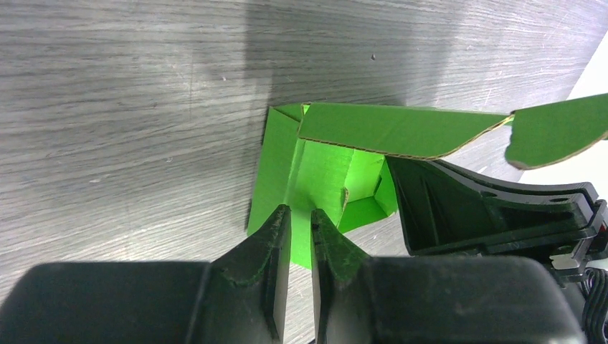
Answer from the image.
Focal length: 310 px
The forward distance from the fingertips along the gripper's axis to the paper box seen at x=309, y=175 is 8 mm.
